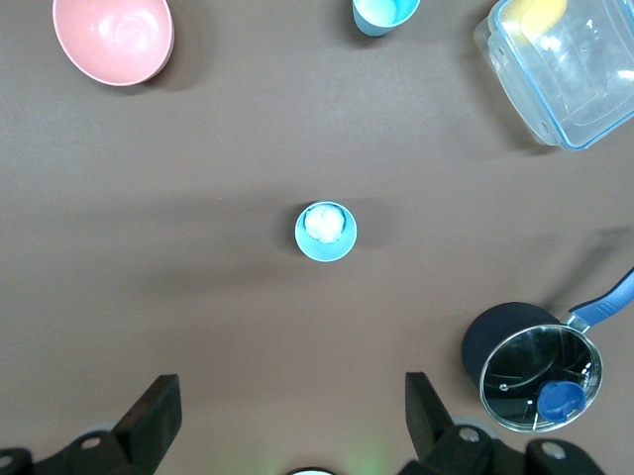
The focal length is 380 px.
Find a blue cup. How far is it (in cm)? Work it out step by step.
Pixel: (320, 251)
Edge pixels: (295, 231), (357, 231)
Size in pixels = 357 − 295 = 62 px
Actual size ≈ 8.5 cm
Distance from the camera = focal length × actual size ÷ size in pixels = 380 × 8.5 ÷ 62 = 52.1 cm
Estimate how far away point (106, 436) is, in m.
0.107
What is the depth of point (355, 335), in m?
0.602
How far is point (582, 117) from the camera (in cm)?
46.4
